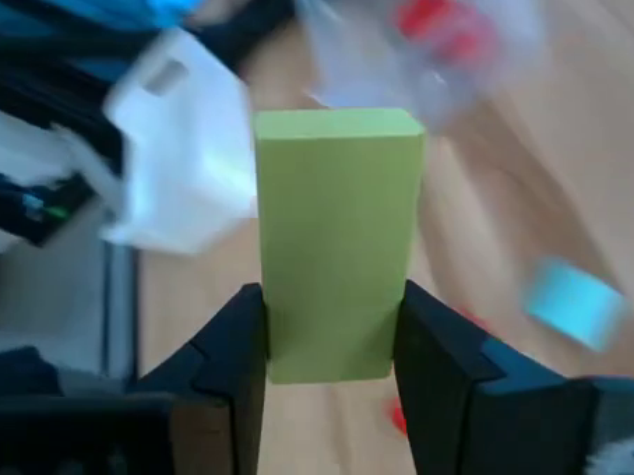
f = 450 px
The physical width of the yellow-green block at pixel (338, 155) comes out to 3.0 cm.
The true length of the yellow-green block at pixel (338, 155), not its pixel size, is 6.1 cm.
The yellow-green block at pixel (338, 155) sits 8.1 cm from the camera.
